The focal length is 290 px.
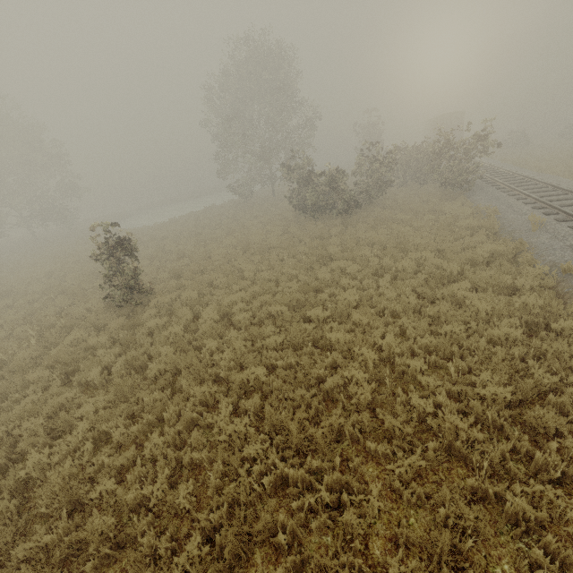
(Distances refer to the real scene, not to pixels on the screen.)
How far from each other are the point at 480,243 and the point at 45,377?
14830 millimetres

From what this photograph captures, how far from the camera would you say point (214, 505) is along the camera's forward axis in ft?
14.2

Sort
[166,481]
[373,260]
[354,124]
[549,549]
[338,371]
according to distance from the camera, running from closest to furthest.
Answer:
[549,549] < [166,481] < [338,371] < [373,260] < [354,124]

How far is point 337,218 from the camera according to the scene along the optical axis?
1936 cm

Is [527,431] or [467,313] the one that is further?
[467,313]

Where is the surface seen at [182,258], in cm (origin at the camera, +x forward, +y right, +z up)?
(1664, -606, 164)

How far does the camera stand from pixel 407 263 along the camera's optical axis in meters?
10.1

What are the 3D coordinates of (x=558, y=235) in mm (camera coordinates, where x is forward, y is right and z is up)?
(9875, 9366, 1774)

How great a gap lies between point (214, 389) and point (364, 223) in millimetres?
14437

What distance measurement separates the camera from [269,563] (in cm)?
380

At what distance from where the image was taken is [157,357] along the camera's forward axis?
816 centimetres

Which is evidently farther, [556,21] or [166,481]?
[556,21]

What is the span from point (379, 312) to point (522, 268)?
469cm

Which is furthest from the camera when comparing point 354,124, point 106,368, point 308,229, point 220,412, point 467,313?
point 354,124

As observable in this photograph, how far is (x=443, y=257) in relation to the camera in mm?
11188

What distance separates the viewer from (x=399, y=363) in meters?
6.32

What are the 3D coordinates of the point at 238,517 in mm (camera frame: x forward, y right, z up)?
(4355, -728, -3518)

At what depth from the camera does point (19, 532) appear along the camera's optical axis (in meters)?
4.49

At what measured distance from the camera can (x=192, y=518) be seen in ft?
14.6

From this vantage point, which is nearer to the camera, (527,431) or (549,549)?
(549,549)
